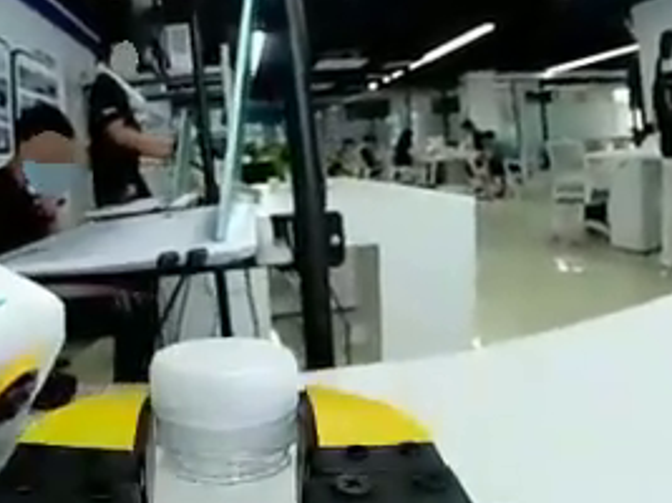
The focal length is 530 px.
* **3D distance between the spot at pixel 232,453 and the spot at pixel 590,501 (meters):** 0.3
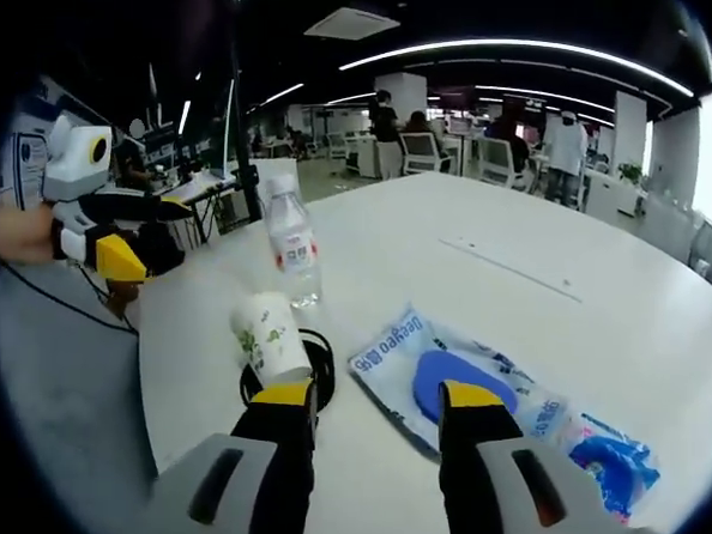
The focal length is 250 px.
* **3D distance between the spot at pixel 520,182 and the spot at pixel 381,419 (meters):** 2.7
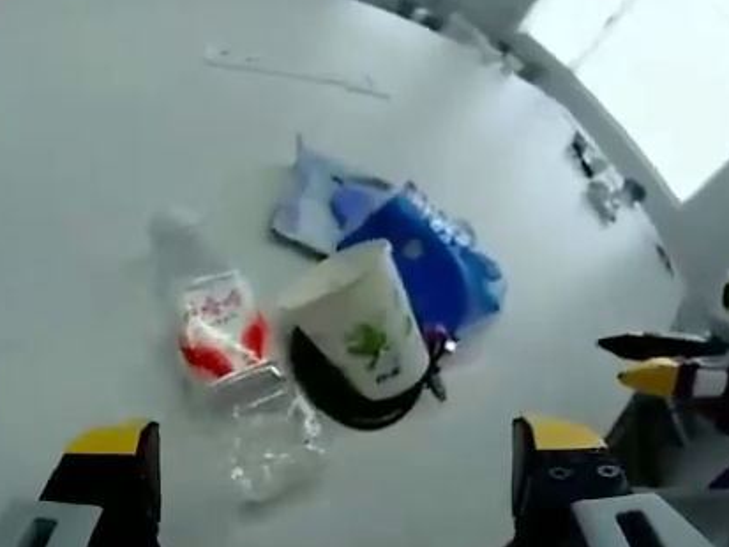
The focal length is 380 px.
* **3D distance between the spot at pixel 110,143 and the spot at pixel 417,406 (meters):** 0.3
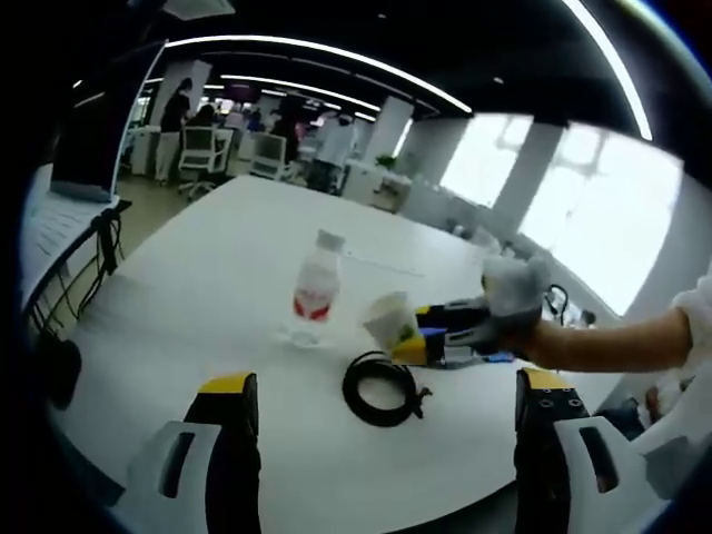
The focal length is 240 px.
* **3D distance between the spot at pixel 264,275 and the spot at pixel 448,348 (meters):** 0.4
